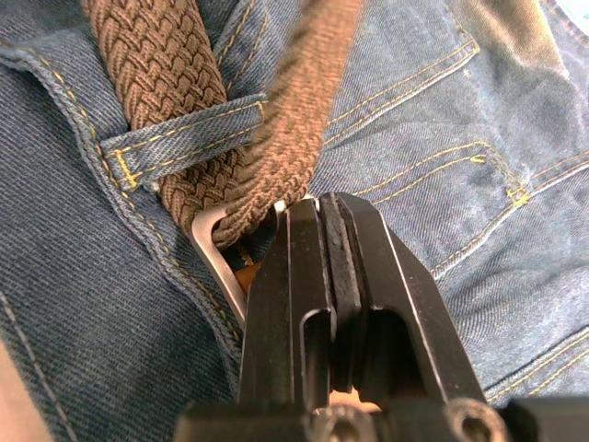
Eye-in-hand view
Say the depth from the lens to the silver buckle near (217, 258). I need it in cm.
9.1
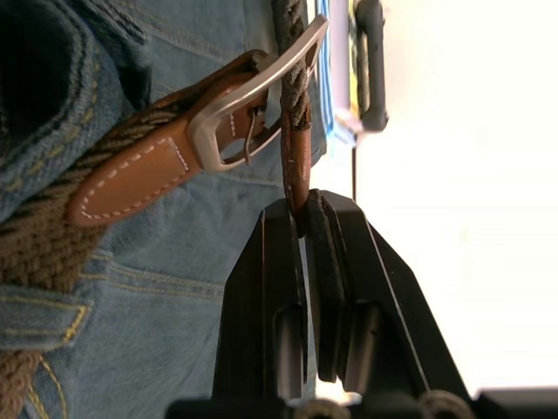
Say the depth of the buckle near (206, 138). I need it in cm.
8.6
